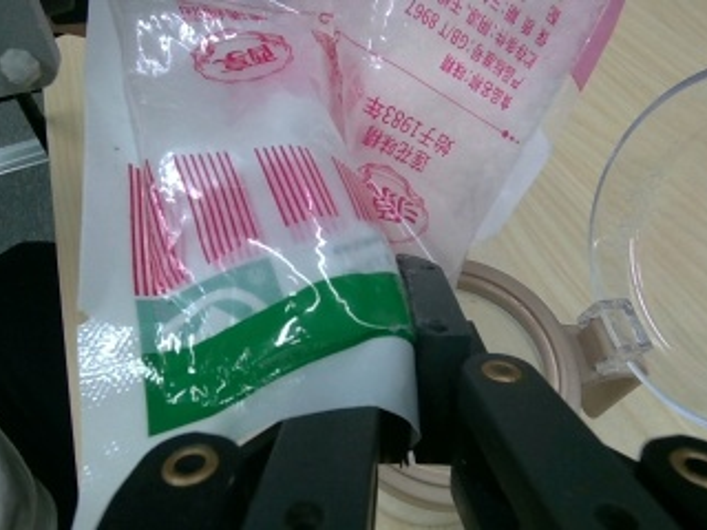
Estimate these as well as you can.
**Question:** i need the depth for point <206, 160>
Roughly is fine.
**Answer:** 0.09 m.

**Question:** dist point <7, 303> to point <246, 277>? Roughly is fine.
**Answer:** 0.36 m.

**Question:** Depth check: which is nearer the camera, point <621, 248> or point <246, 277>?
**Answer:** Point <246, 277>.

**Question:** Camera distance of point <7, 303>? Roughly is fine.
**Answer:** 0.35 m.

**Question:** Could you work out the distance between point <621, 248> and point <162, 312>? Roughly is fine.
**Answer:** 0.13 m.

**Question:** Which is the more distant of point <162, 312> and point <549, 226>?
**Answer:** Point <549, 226>.

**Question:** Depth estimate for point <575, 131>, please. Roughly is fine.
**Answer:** 0.32 m.

